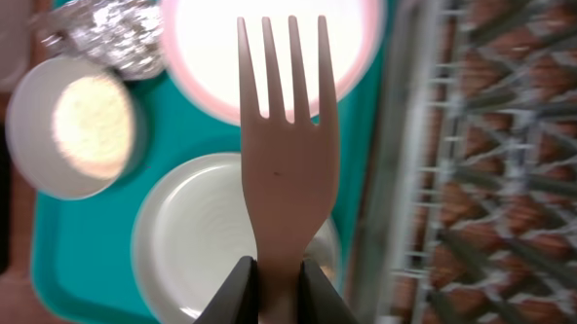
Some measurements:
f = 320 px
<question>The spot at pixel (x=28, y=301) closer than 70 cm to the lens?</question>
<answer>Yes.</answer>
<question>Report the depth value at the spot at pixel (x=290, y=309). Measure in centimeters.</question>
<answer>8.7 cm.</answer>
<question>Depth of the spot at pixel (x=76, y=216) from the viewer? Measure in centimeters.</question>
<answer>31.2 cm.</answer>
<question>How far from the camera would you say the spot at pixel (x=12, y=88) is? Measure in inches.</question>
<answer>12.2 in.</answer>
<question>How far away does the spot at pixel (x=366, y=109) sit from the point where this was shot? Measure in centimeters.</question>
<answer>26.5 cm.</answer>
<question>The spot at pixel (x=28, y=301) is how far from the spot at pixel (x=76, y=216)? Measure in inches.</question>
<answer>4.6 in.</answer>
